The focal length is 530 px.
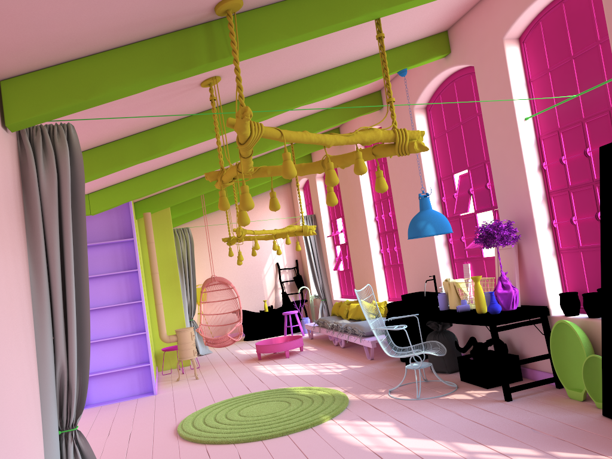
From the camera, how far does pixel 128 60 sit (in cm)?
340

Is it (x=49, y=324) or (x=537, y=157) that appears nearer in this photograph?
(x=49, y=324)

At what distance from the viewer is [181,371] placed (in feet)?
31.5

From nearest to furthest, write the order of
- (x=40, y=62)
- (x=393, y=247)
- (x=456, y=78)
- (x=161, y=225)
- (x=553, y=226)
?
1. (x=40, y=62)
2. (x=553, y=226)
3. (x=456, y=78)
4. (x=393, y=247)
5. (x=161, y=225)

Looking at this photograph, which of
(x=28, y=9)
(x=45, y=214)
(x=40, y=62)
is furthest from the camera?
(x=45, y=214)

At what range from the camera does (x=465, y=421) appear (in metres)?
4.68

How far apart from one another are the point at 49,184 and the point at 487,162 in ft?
15.8

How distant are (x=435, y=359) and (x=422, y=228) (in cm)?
175

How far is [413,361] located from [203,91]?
4.72 m

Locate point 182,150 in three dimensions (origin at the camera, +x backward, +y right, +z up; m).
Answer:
(-6.89, -1.60, 1.10)

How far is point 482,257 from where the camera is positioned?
669cm

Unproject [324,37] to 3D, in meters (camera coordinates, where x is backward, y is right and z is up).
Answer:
(-4.84, 0.17, 1.81)

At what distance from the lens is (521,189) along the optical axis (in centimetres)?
550

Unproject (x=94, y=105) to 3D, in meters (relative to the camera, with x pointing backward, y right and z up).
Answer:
(-3.43, -1.37, 0.84)

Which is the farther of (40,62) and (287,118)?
(287,118)

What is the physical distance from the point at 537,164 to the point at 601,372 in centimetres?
211

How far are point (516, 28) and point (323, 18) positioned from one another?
2.64m

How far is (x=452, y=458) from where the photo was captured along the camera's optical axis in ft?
12.8

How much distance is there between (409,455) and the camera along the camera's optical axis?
13.4 ft

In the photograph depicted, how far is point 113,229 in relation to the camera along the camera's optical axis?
810 cm

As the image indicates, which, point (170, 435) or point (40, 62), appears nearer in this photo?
point (40, 62)

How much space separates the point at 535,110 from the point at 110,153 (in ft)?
14.2

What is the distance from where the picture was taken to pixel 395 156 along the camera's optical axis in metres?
8.15
